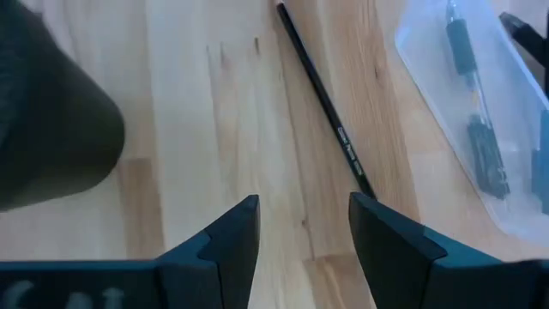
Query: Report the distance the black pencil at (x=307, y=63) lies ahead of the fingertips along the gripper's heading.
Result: 13.2 cm
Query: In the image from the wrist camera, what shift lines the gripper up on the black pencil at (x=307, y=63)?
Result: 1.3 cm right, then 5.0 cm up
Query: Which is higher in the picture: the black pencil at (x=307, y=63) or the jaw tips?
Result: the black pencil at (x=307, y=63)
